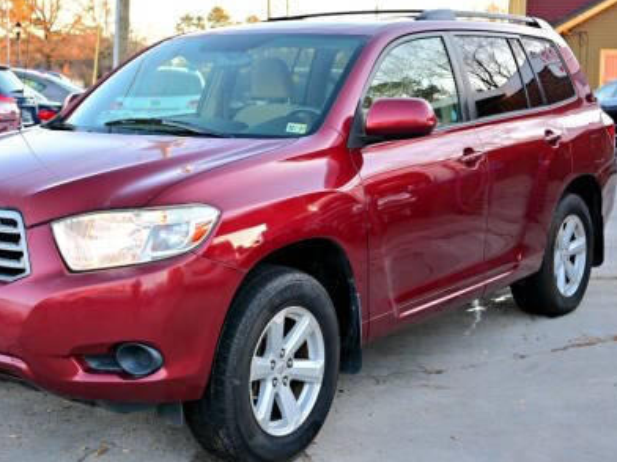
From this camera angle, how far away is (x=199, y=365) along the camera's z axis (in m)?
3.62

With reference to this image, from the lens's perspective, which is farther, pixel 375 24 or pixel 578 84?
pixel 578 84

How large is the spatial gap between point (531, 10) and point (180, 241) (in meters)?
36.6

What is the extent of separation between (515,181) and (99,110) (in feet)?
7.24

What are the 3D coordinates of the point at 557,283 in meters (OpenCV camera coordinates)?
(1.49, 0.31, 6.45)

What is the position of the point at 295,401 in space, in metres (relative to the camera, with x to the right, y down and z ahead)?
(-0.06, 0.67, 4.12)

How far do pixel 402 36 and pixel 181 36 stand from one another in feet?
4.11

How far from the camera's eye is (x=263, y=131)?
14.5ft

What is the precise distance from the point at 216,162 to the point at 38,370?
101cm

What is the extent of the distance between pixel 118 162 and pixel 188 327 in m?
0.74

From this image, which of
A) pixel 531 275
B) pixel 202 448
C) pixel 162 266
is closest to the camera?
pixel 162 266

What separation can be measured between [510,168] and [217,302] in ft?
7.87

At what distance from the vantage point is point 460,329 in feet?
20.4

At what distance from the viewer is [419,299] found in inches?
191

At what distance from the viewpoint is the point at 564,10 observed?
3938 centimetres

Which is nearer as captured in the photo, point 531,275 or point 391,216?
point 391,216

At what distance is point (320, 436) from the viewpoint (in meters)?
4.40

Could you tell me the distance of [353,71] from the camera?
4.59m

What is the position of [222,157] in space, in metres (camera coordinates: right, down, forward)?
(-0.33, -0.28, 3.96)

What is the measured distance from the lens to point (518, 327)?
6.30 meters

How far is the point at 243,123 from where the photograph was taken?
4540 mm

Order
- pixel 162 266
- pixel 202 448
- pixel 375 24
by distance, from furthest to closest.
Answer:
pixel 375 24, pixel 202 448, pixel 162 266

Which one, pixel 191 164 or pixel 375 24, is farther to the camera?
pixel 375 24
